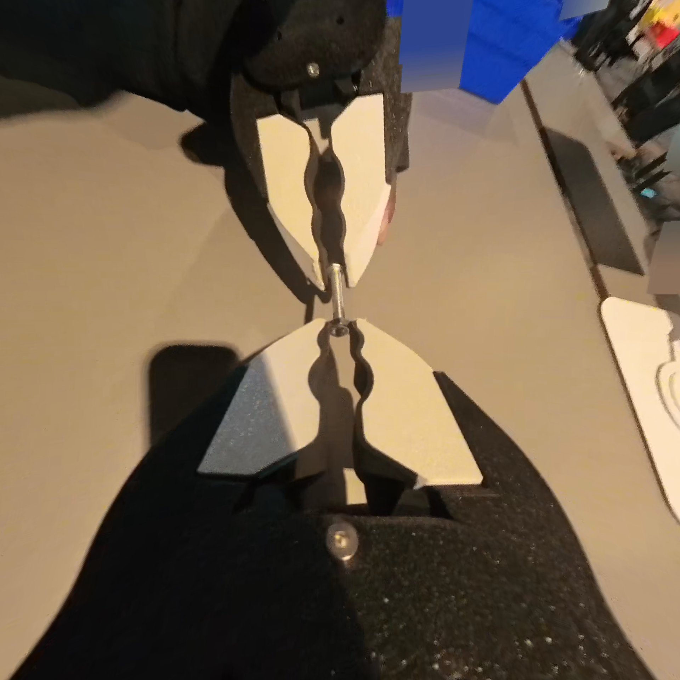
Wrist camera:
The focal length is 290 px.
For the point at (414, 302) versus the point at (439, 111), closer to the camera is the point at (414, 302).
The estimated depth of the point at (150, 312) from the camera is 16.7 cm.
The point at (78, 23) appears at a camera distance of 18.4 cm.
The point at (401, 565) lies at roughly 4.6 cm from the camera.
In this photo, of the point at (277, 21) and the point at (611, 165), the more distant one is the point at (611, 165).
